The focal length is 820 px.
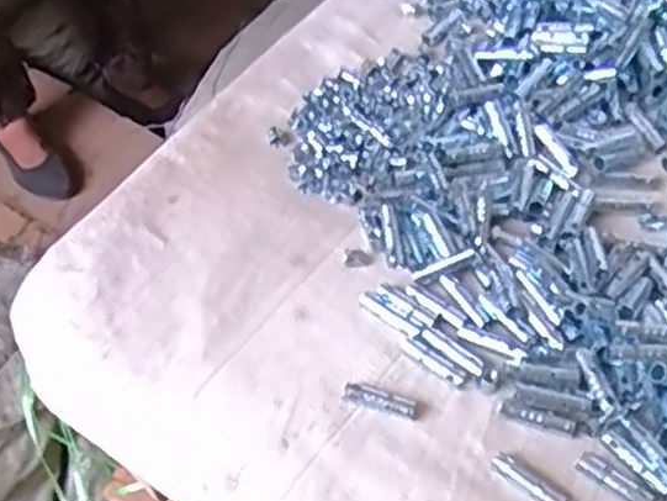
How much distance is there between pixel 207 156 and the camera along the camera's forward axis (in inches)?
22.92

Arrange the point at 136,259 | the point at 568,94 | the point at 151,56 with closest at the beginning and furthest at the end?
the point at 136,259 < the point at 568,94 < the point at 151,56

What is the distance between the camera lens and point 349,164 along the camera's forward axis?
1.865 feet

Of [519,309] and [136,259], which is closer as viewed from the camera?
[519,309]

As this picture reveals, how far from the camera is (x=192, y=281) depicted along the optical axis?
1.709ft

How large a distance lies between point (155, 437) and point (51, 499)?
18.81 inches

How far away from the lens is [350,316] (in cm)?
50.9

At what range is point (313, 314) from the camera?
512mm

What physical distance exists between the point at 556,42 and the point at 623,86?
0.186 feet

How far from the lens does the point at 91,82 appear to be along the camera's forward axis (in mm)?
1557

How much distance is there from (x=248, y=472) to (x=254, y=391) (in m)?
0.048

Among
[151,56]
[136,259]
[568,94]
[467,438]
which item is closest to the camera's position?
[467,438]

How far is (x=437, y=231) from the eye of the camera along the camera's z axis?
0.528m

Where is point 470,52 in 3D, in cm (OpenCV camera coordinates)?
(10.2, -14.8, 61.7)

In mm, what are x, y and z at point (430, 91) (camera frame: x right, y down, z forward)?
(70, -115, 597)

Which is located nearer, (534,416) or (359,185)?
(534,416)

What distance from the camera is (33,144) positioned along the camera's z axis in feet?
4.109

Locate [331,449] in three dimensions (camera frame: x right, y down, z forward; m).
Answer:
(-0.001, 0.111, 0.456)

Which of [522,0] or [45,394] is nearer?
[45,394]

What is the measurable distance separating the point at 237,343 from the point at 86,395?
0.107 m

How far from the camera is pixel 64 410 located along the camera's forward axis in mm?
531

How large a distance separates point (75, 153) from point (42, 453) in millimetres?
580

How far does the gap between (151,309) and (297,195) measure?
12.6cm
